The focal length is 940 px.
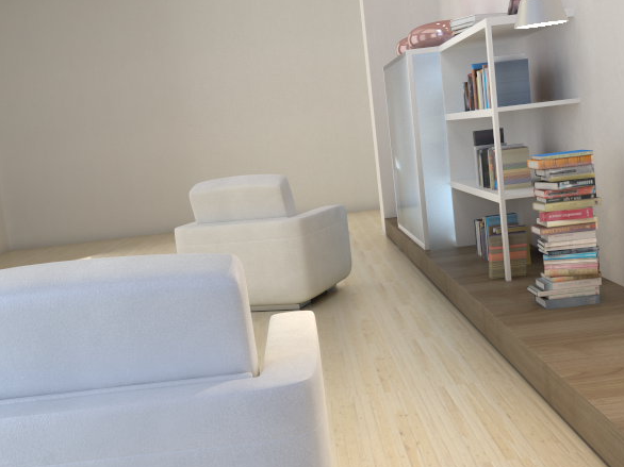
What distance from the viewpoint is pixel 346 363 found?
4.39m

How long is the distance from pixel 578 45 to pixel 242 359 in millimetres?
3531

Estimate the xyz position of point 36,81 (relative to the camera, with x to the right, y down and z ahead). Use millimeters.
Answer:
(-3518, -1942, 12083)

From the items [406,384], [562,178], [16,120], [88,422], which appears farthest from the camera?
[16,120]

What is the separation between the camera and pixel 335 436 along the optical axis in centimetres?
334

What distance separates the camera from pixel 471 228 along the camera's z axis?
6.69 m

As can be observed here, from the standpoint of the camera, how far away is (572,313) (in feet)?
13.7

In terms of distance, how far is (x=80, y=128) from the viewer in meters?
12.2

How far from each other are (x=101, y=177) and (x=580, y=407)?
9.97 meters

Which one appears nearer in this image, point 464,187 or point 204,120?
point 464,187

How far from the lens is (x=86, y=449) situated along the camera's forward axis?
193 cm

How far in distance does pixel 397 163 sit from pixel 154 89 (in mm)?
5206

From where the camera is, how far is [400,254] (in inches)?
308

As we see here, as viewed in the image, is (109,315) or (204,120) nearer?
(109,315)

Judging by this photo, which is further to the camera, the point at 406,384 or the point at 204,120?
the point at 204,120

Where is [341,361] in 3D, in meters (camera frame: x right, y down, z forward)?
(0.14, 0.60, 4.44)

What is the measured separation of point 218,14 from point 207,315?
34.5 ft

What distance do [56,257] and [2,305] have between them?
29.5ft

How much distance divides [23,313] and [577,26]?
3788 millimetres

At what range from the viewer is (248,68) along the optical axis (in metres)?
12.1

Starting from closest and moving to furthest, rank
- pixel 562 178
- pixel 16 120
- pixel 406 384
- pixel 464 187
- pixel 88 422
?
1. pixel 88 422
2. pixel 406 384
3. pixel 562 178
4. pixel 464 187
5. pixel 16 120

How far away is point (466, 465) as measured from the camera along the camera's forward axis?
2930 mm

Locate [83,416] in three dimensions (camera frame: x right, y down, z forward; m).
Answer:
(-0.47, 0.38, 1.93)
